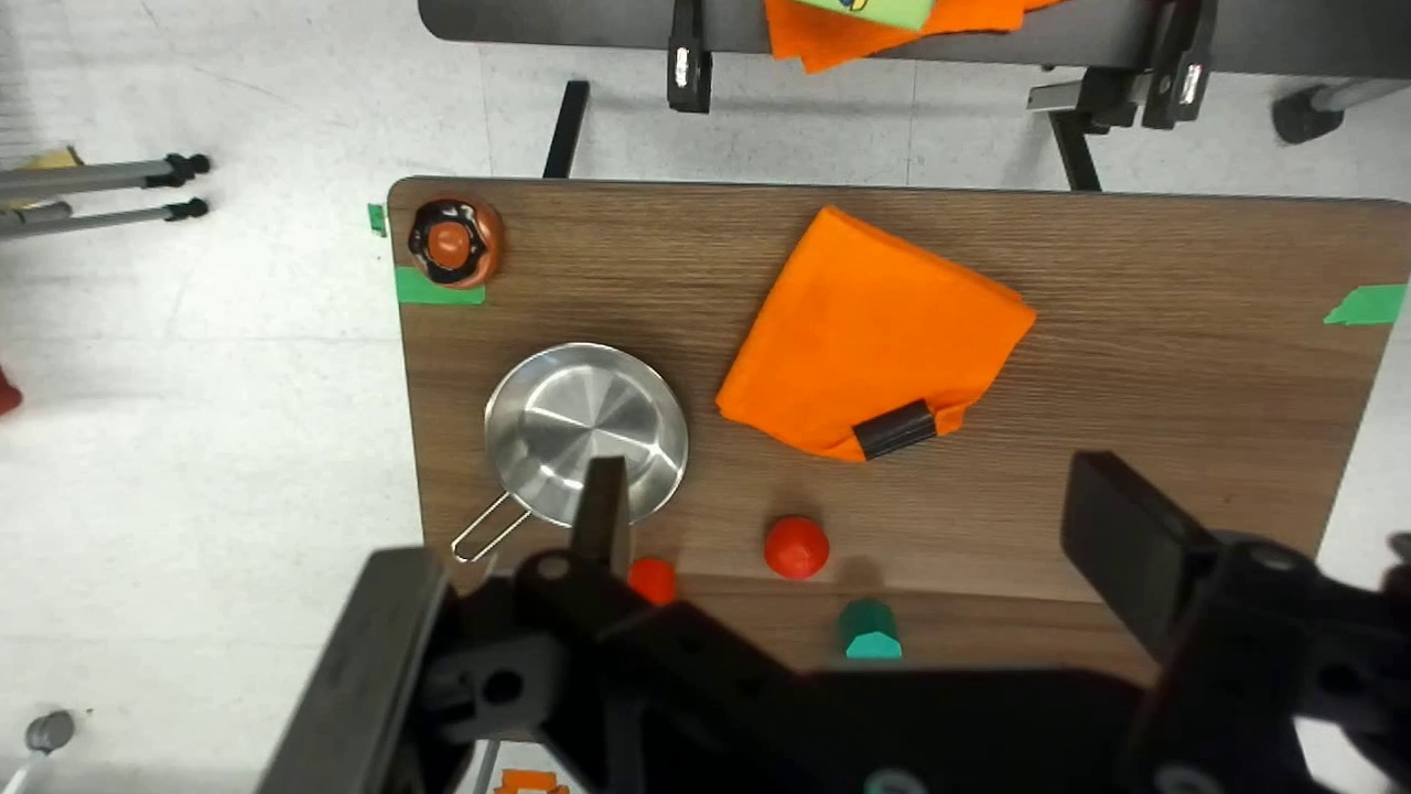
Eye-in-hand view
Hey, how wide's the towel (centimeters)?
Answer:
16 cm
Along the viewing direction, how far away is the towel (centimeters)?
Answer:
53 cm
